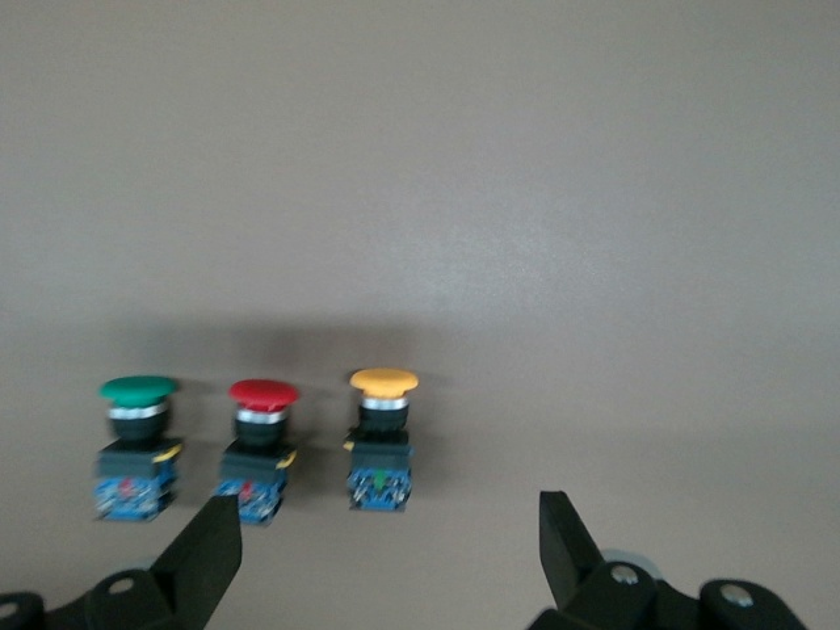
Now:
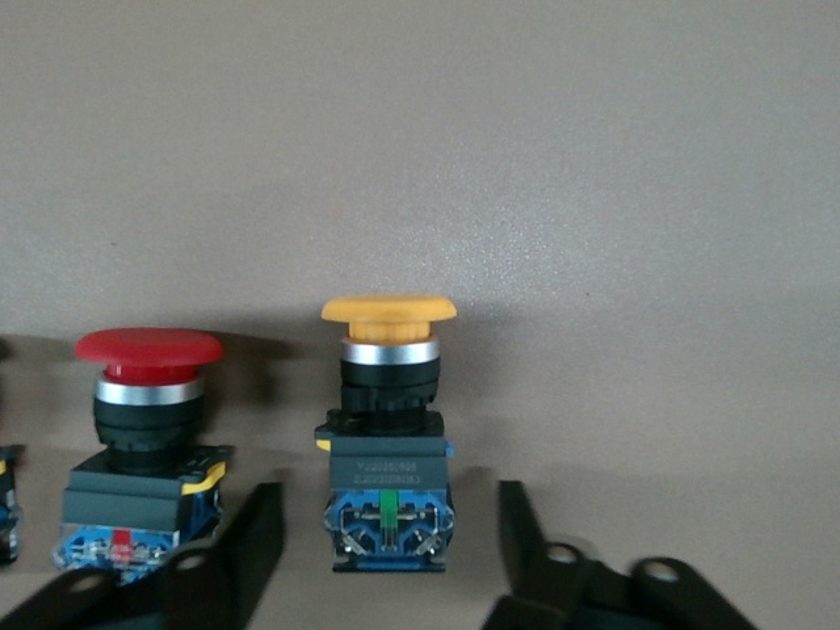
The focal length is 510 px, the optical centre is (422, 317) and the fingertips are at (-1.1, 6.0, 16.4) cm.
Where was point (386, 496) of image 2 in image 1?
[378, 473]
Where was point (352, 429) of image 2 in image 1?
[362, 439]
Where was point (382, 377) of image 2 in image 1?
[379, 415]
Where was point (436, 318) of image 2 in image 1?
[407, 388]
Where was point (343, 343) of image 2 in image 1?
[360, 397]
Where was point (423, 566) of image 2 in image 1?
[394, 508]
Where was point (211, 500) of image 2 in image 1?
[286, 471]
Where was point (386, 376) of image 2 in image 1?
[381, 414]
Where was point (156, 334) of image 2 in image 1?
[266, 385]
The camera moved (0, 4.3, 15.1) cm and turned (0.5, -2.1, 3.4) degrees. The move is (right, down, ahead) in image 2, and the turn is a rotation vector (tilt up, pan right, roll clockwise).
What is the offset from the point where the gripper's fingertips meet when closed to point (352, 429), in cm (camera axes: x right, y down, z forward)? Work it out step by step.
In image 1: (362, 439)
Lens distortion: small
With the camera's turn undone = (362, 439) rotated by (-0.5, 2.1, -3.4) degrees = (388, 446)
Parallax in x = 388 − 352 = 36 px
Pixels from centre = 388 − 422 = -34 px
Depth = (focal length × move right − pixels from centre × move ahead) ÷ parallax = (510 × 0 − (-34) × 15.1) ÷ 36 = (0 − (-513.4)) ÷ 36 = 513.4 ÷ 36 = 14.3 cm
Right of the camera = (x − centre x) × depth ÷ focal length = (352 − 422) × 14.3 ÷ 510 = -2.0 cm
Down from the camera = (y − centre y) × depth ÷ focal length = (429 − 317) × 14.3 ÷ 510 = 3.1 cm
Offset = (right, down, depth) − fingertips = (-2.0, 3.1, 14.3) − (-1.1, 6.0, 16.4) = (-0.9, -2.9, -2.1) cm
If I closed now, would that point be between the fingertips? no
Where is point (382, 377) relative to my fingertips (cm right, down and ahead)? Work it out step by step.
In image 1: (379, 415)
Lens distortion: small
With the camera's turn undone = (379, 415) rotated by (-0.5, 2.1, -3.4) degrees = (404, 421)
Parallax in y = 421 − 377 = 44 px
Pixels from centre = 421 − 317 = 104 px
Depth = (focal length × move down − pixels from centre × move ahead) ÷ parallax = (510 × 4.3 − 104 × 15.1) ÷ 44 = (2193 − 1570.4) ÷ 44 = 622.6 ÷ 44 = 14.2 cm
Right of the camera = (x − centre x) × depth ÷ focal length = (382 − 422) × 14.2 ÷ 510 = -1.1 cm
Down from the camera = (y − centre y) × depth ÷ focal length = (377 − 317) × 14.2 ÷ 510 = 1.7 cm
Offset = (right, down, depth) − fingertips = (-1.1, 1.7, 14.2) − (-1.1, 6.0, 16.4) = (0.0, -4.3, -2.2) cm
If I closed now, would that point be between the fingertips? no
